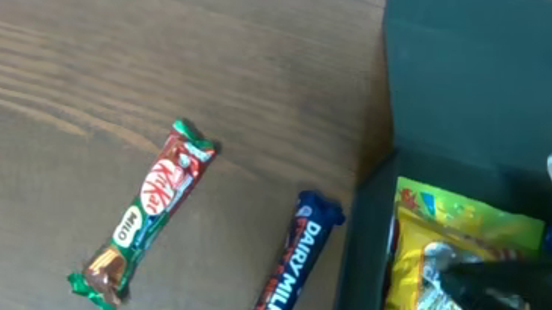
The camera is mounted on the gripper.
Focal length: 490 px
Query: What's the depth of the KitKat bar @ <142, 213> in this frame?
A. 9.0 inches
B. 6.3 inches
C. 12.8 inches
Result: C. 12.8 inches
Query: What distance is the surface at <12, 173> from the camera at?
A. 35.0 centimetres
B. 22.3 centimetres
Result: A. 35.0 centimetres
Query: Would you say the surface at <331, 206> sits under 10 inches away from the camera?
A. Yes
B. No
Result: B. No
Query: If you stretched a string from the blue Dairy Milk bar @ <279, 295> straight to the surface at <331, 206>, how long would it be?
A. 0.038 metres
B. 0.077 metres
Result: B. 0.077 metres
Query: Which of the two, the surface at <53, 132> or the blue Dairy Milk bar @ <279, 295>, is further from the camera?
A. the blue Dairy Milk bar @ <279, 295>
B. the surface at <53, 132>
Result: B. the surface at <53, 132>
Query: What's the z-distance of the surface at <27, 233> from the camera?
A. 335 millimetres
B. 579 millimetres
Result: A. 335 millimetres
